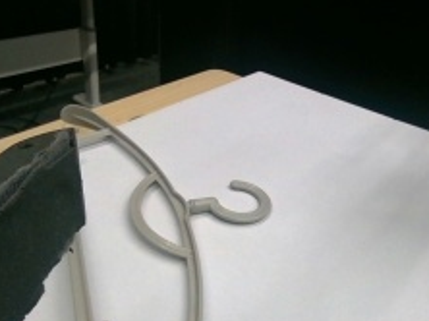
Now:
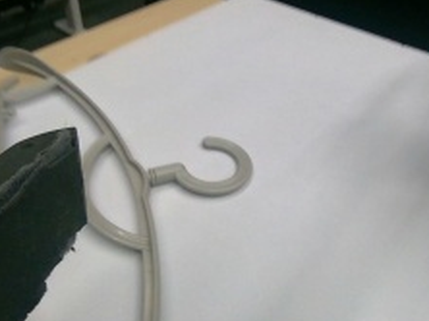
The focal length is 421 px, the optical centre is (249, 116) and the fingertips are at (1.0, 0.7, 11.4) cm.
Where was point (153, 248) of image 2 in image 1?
[195, 257]
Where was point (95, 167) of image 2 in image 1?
[145, 197]
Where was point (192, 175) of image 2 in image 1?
[223, 206]
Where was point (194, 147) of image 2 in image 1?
[223, 188]
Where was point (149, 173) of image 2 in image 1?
[189, 202]
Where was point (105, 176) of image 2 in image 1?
[153, 204]
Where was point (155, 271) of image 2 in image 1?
[198, 274]
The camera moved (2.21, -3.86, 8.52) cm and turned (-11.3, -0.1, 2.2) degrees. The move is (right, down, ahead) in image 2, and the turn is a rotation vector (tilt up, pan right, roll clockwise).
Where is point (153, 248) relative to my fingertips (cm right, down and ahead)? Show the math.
Match in image 1: (195, 257)
Lens distortion: small
Without the rotation = (195, 257) rotated by (11.3, 0.1, -2.2) degrees = (202, 171)
Shift in y = 171 - 248 = -77 px
Pixels from centre = 171 - 116 = 55 px
Depth = (focal length * move down - pixels from centre * move ahead) / shift = (421 * (-3.86) - 55 * 8.52) / (-77) = (-1625.06 - 468.6) / (-77) = -2093.66 / (-77) = 27.2 cm
Right of the camera = (x - centre x) * depth / focal length = (153 - 249) * 27.2 / 421 = -6.2 cm
Down from the camera = (y - centre y) * depth / focal length = (248 - 116) * 27.2 / 421 = 8.5 cm
From the fingertips = (right, down, depth) - fingertips = (-6.2, 8.5, 27.2) - (1.0, 0.7, 11.4) = (-7.2, 7.8, 15.8) cm
Between the fingers? no
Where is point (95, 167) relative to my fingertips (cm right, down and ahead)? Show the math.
Match in image 1: (145, 197)
Lens distortion: small
Without the rotation = (145, 197) rotated by (11.3, 0.1, -2.2) degrees = (149, 117)
Shift in x = 149 - 95 = 54 px
Pixels from centre = 149 - 249 = -100 px
Depth = (focal length * move right - pixels from centre * move ahead) / shift = (421 * 2.21 - (-100) * 8.52) / 54 = (930.41 - (-852)) / 54 = 1782.41 / 54 = 33.0 cm
Right of the camera = (x - centre x) * depth / focal length = (95 - 249) * 33.0 / 421 = -12.1 cm
Down from the camera = (y - centre y) * depth / focal length = (167 - 116) * 33.0 / 421 = 4.0 cm
From the fingertips = (right, down, depth) - fingertips = (-12.1, 4.0, 33.0) - (1.0, 0.7, 11.4) = (-13.1, 3.3, 21.6) cm
Between the fingers? no
